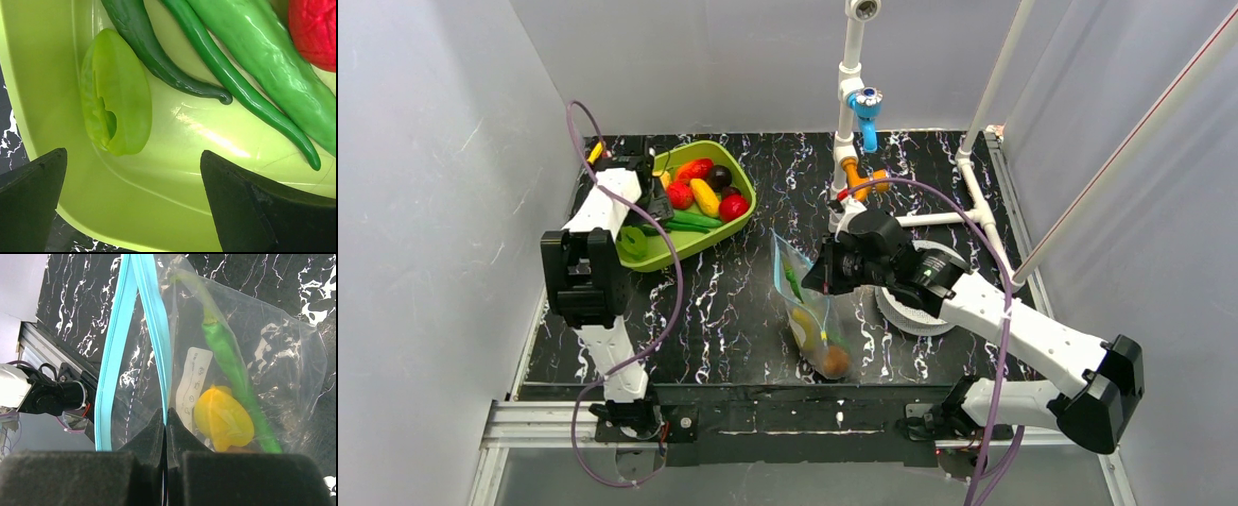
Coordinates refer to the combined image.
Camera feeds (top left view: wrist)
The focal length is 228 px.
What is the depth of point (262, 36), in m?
0.14
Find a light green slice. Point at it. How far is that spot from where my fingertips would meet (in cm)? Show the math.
Where the fingertips would meet: pixel (132, 155), depth ≈ 14.9 cm
Light green slice: pixel (117, 105), depth ≈ 16.6 cm
Forward = object depth - fingertip depth = 16.6 - 14.9 = 1.7 cm
Right of the fingertips ≈ -1.1 cm
Down from the fingertips ≈ -3.4 cm
Total distance = √(forward² + right² + down²) = √(1.7² + (-1.1)² + (-3.4)²) = 4.0 cm
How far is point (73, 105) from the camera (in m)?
0.20
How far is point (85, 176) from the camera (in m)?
0.21
